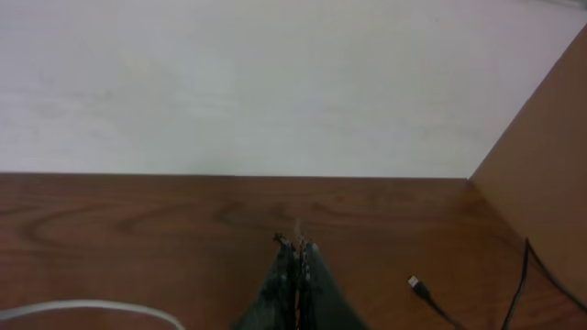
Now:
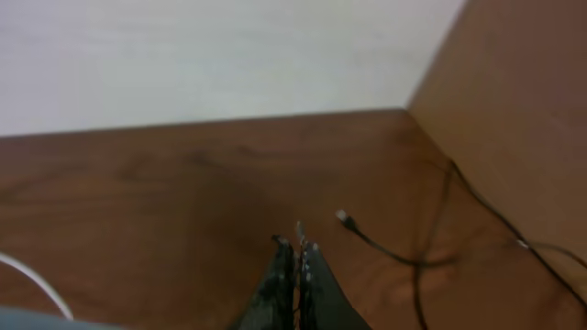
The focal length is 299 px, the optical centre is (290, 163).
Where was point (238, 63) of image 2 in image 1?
[323, 130]
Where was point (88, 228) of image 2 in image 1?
[188, 265]
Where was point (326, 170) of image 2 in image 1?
[395, 235]
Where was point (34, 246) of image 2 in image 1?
[146, 275]
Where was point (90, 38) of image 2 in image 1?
[213, 105]
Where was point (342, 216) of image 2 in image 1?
[413, 282]
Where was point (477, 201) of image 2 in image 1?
[557, 286]
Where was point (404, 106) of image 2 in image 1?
[469, 178]
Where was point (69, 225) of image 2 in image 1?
[173, 259]
